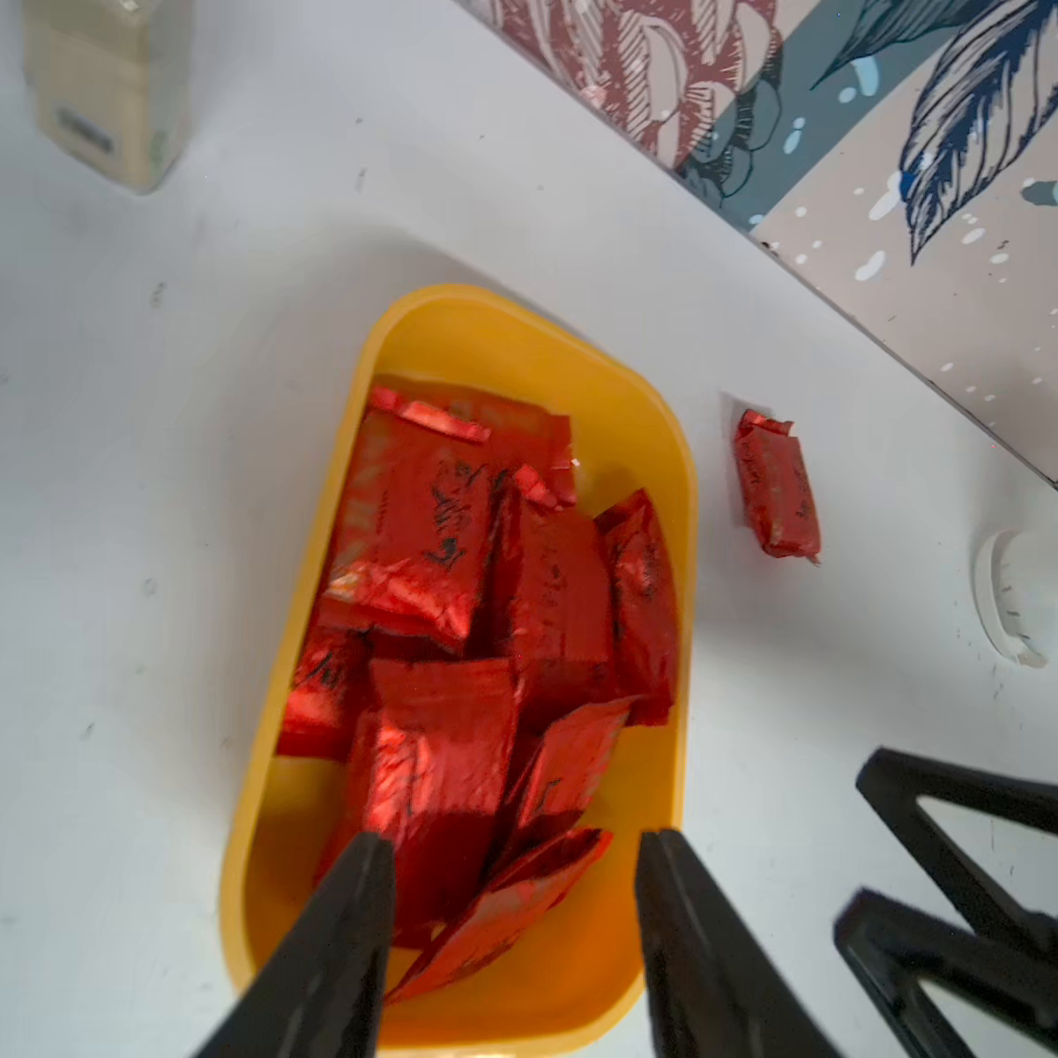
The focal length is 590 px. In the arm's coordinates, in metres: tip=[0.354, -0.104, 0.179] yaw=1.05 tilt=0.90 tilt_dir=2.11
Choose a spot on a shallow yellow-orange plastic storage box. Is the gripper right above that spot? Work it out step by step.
Shallow yellow-orange plastic storage box: at (562, 986)
Spot straight below the gripper: (297, 767)
Error right in the image ≈ 0.094 m
Error up in the image ≈ -0.074 m
Image right, in the arm's axes = (cos(yaw), sin(yaw)) = (cos(1.05), sin(1.05)) = (0.498, 0.867)
Image up, in the arm's axes = (-sin(yaw), cos(yaw)) = (-0.867, 0.498)
Move = error right × image right + error up × image up = 0.094 × (0.498, 0.867) + (-0.074) × (-0.867, 0.498) = (0.111, 0.045) m
Target = tip + move = (0.354, -0.104) + (0.111, 0.045) = (0.465, -0.059) m
Distance to move = √(0.111² + 0.045²) = 0.120 m
Lined up (within 0.02 m)? 0.120 ≥ 0.02, so no
